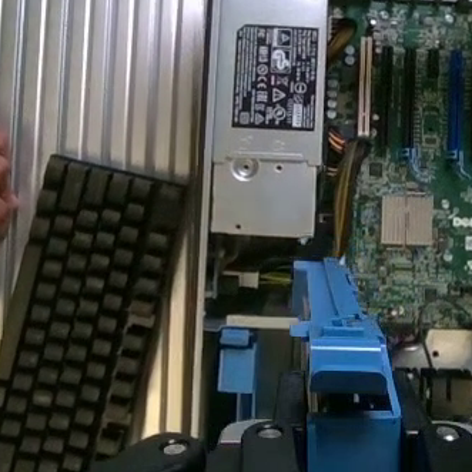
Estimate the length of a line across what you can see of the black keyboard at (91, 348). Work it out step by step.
Real span ≈ 12.0 cm
Endpoints: (6, 326), (144, 362)
Apparent span = √((144 - 6)² + (362 - 326)²) = 143 px
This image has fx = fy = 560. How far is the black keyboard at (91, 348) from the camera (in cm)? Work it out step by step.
Depth = focal length · real span / apparent span = 560 · 12.0 / 143 = 47.0 cm
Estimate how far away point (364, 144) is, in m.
0.423
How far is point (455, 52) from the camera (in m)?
0.500
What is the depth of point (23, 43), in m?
0.523
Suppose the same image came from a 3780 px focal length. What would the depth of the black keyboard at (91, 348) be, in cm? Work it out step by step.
Depth = focal length · real span / apparent span = 3780 · 12.0 / 143 = 317.2 cm
